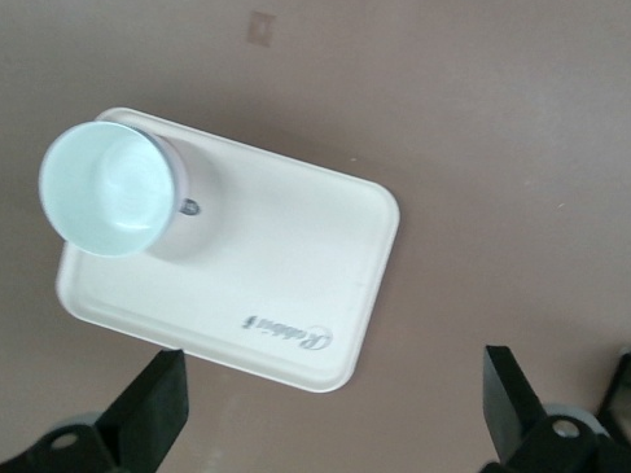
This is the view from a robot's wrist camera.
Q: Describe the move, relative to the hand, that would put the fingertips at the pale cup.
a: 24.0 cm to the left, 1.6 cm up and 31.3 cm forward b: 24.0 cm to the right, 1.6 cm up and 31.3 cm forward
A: a
